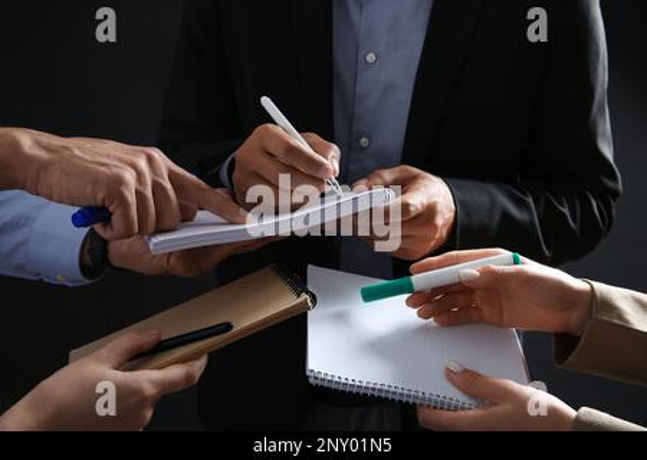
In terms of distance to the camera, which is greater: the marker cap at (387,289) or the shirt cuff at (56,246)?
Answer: the shirt cuff
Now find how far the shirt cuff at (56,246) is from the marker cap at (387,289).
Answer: 29.4 centimeters
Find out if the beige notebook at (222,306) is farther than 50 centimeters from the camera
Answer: yes
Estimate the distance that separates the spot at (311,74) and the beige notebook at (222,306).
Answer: 23.5 centimeters
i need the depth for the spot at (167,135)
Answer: 90.3 centimeters
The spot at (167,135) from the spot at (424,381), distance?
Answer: 38.7 centimeters
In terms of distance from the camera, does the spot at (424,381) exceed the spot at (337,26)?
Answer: no
